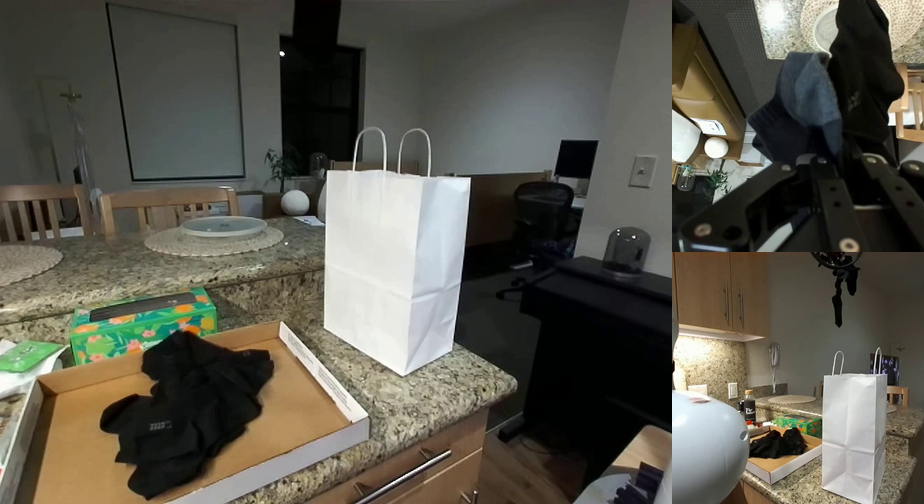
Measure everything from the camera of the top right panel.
### Estimate how far from the lens the black sock at (864, 70) is. Use cm. Number only.
16.6

### checking depth order, the point at (905, 192) or the dark blue-grey sock at (803, 101) nearer the camera?
point at (905, 192)

### How much more depth does the point at (744, 66) have than the point at (792, 42) in cm? Number only.
173.3

### Checking: how far is the point at (891, 175) from my camera right now in cm? Number only.
11.8

### Of the two, the point at (705, 139) and the point at (758, 169), which one is farther back?
point at (758, 169)

### Please tell me the depth of the point at (733, 141) as seen from the camera. Use cm. Number only.
355.7

